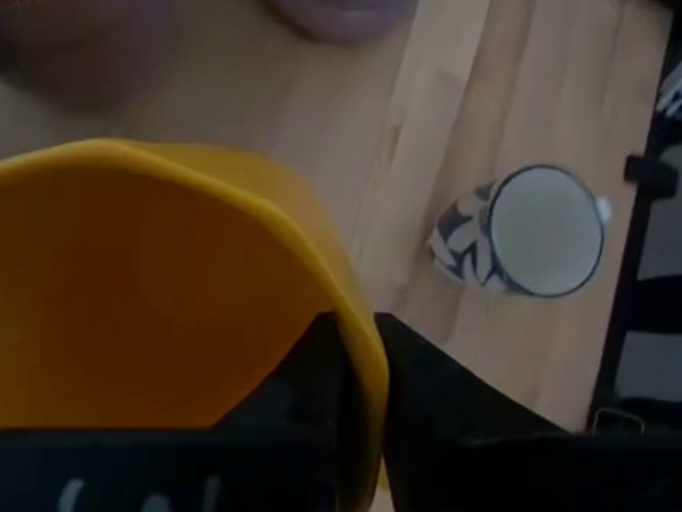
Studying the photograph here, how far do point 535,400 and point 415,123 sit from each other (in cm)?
26.2

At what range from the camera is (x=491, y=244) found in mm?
304

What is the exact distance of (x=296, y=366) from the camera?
77mm

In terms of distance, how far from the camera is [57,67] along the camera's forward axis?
148 mm

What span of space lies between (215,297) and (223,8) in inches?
5.89

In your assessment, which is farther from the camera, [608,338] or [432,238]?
[608,338]

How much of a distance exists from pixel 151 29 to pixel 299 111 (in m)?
0.081

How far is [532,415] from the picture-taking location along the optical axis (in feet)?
0.213

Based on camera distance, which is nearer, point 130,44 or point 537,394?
point 130,44

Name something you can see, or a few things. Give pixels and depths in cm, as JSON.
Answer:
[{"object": "yellow-orange mug", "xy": [106, 312], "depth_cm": 13.2}]

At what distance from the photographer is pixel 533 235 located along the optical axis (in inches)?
12.30

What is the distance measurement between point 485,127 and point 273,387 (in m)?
0.411

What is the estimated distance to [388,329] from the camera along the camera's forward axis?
0.097 m

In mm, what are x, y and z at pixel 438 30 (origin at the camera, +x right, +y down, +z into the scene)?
(85, -198, 429)

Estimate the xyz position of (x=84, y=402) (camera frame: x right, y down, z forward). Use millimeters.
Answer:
(-63, 36, 116)

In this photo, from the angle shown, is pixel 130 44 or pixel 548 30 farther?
pixel 548 30

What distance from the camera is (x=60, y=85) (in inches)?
6.41

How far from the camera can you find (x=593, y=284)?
0.454 meters
